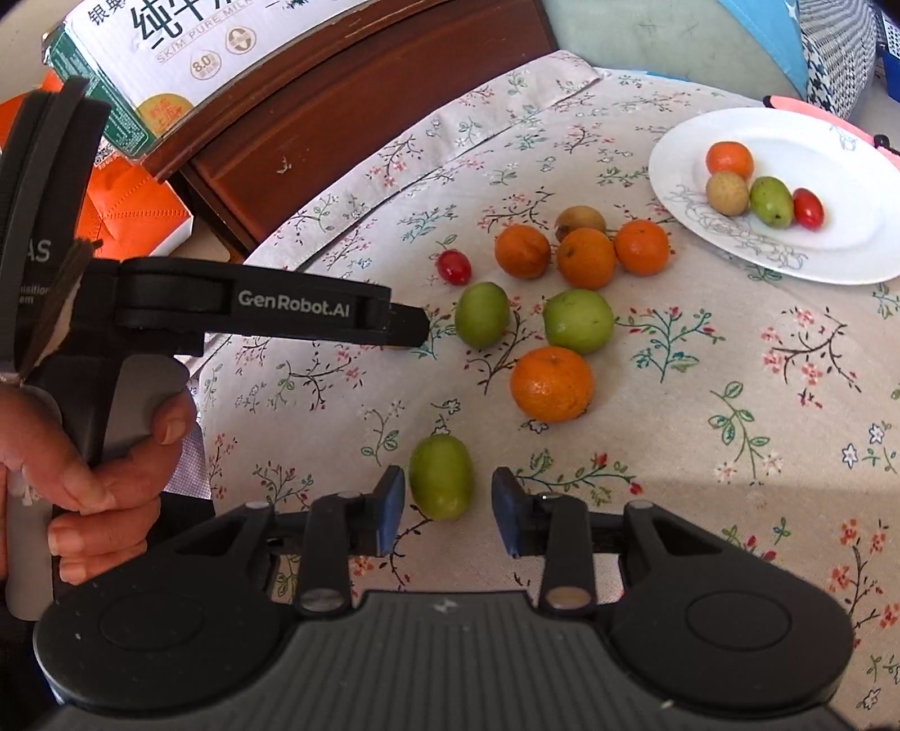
Operator: If I'm looking through this camera, how far away is the green fruit near (442,473)?
[A] 1 cm [B] 6 cm [C] 14 cm [D] 3 cm
Robot: [C] 14 cm
Operator: hey which is further back, the red tomato near (454,267) or the orange near (551,384)
[A] the red tomato [B] the orange
Robot: [A] the red tomato
Operator: Planning a pinch grasp on the orange near (551,384): how wide is it?
[A] 3 cm [B] 5 cm
Robot: [A] 3 cm
